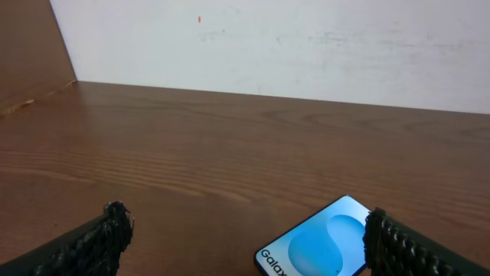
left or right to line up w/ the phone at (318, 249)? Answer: right
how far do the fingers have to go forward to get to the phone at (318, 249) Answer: 115 millimeters
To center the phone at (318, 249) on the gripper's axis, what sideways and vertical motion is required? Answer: right 77 millimeters, then down 151 millimeters
